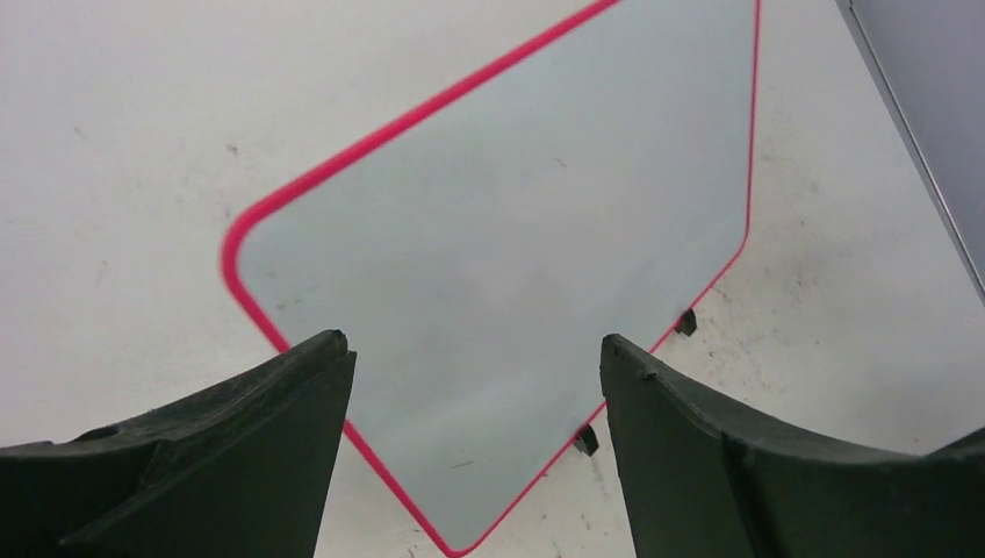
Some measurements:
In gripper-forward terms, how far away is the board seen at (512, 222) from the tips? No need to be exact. ~0.12 m
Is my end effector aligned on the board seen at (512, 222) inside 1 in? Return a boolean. false
